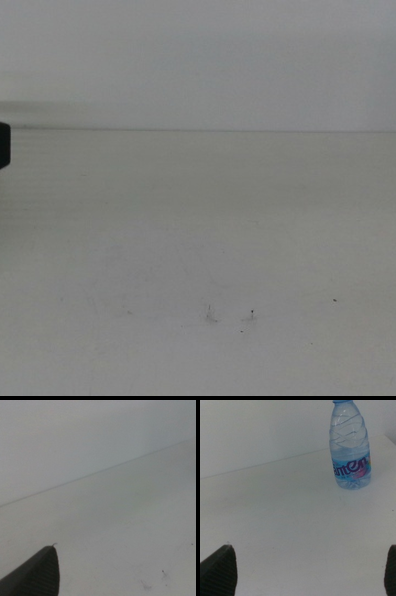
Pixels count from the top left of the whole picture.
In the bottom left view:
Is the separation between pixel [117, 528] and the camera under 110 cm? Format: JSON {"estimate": true}
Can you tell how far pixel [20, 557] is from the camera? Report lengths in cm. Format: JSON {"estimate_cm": 55.1}
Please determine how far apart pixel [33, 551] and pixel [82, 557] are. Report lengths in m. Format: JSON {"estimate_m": 0.107}
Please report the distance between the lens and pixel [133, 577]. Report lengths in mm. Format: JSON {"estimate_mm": 497}
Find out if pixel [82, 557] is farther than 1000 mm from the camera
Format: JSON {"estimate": false}
